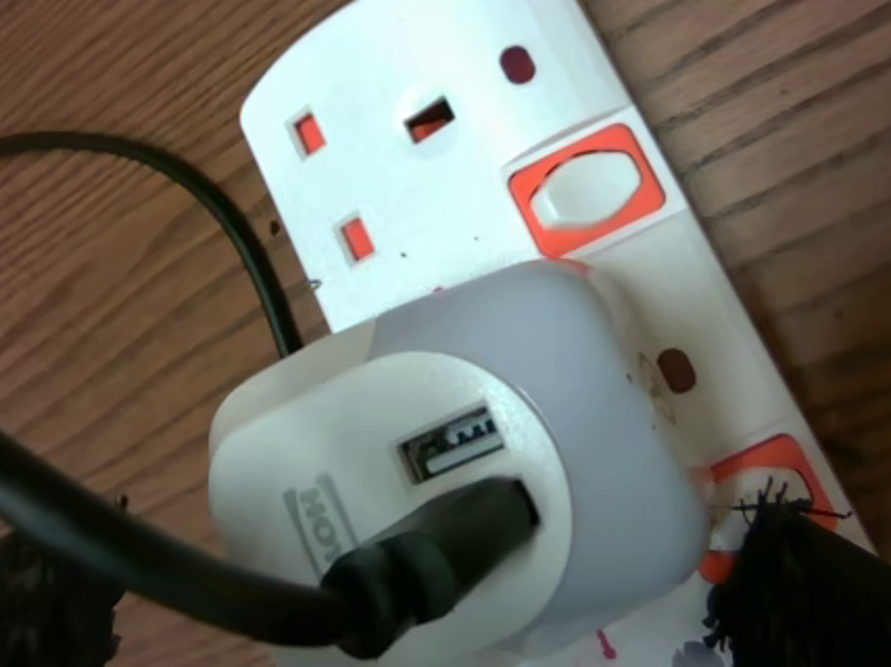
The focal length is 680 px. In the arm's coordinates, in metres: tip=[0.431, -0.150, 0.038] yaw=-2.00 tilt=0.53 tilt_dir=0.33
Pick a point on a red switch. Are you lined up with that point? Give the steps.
Red switch: pixel (752, 484)
Spot straight below the gripper: (524, 448)
Error right in the image ≈ 0.041 m
Error up in the image ≈ 0.006 m (measured parallel to the ground, though from here the point appears below the landing spot)
Image right, in the arm's axes = (cos(yaw), sin(yaw)) = (cos(-2.00), sin(-2.00)) = (-0.416, -0.909)
Image up, in the arm's axes = (-sin(yaw), cos(yaw)) = (0.909, -0.416)
Move = error right · image right + error up · image up = 0.041 · (-0.416, -0.909) + 0.006 · (0.909, -0.416) = (-0.012, -0.040) m
Goal = tip + move = (0.431, -0.150) + (-0.012, -0.040) = (0.419, -0.190) m
Distance to move = √((-0.012)² + (-0.040)²) = 0.042 m
Lined up (within 0.02 m)? 0.042 ≥ 0.02, so no
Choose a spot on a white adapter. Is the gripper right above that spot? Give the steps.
White adapter: pixel (464, 447)
Spot straight below the gripper: (524, 448)
Error right in the image ≈ 0.008 m (measured parallel to the ground, though from here the point appears left of the landing spot)
Error up in the image ≈ 0.017 m
Image right, in the arm's axes = (cos(yaw), sin(yaw)) = (cos(-2.00), sin(-2.00)) = (-0.416, -0.909)
Image up, in the arm's axes = (-sin(yaw), cos(yaw)) = (0.909, -0.416)
Move = error right · image right + error up · image up = 0.008 · (-0.416, -0.909) + 0.017 · (0.909, -0.416) = (0.012, -0.014) m
Goal = tip + move = (0.431, -0.150) + (0.012, -0.014) = (0.443, -0.164) m
Distance to move = √(0.012² + (-0.014)²) = 0.018 m
Lined up (within 0.02 m)? 0.018 < 0.02, so yes
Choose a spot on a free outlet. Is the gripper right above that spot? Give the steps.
Free outlet: pixel (399, 155)
Spot straight below the gripper: (524, 448)
Error right in the image ≈ -0.017 m
Error up in the image ≈ 0.057 m
Image right, in the arm's axes = (cos(yaw), sin(yaw)) = (cos(-2.00), sin(-2.00)) = (-0.416, -0.909)
Image up, in the arm's axes = (-sin(yaw), cos(yaw)) = (0.909, -0.416)
Move = error right · image right + error up · image up = -0.017 · (-0.416, -0.909) + 0.057 · (0.909, -0.416) = (0.059, -0.008) m
Goal = tip + move = (0.431, -0.150) + (0.059, -0.008) = (0.490, -0.158) m
Distance to move = √(0.059² + (-0.008)²) = 0.060 m
Lined up (within 0.02 m)? 0.060 ≥ 0.02, so no
